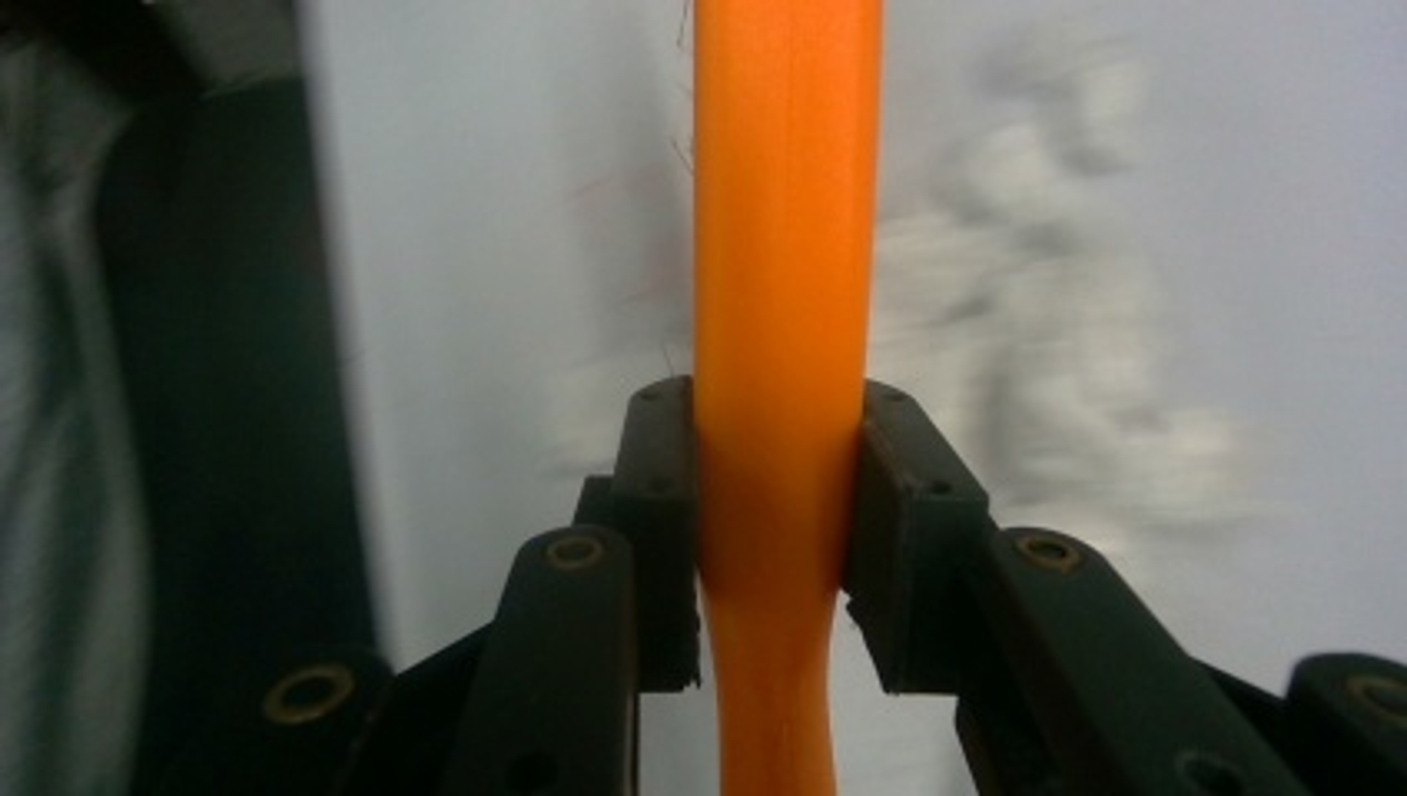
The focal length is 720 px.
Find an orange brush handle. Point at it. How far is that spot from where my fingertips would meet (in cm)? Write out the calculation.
Where the fingertips would meet: pixel (759, 439), depth ≈ 11.2 cm
Orange brush handle: pixel (784, 51), depth ≈ 7.8 cm
Ahead = object depth - fingertip depth = 7.8 - 11.2 = -3.4 cm
Right of the fingertips ≈ 0.0 cm
Down from the fingertips ≈ -4.4 cm
Distance = √(ahead² + right² + down²) = √((-3.4)² + 0.0² + (-4.4)²) = 5.6 cm
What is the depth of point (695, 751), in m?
0.197
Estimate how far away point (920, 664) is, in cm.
7.8
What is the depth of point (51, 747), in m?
0.214
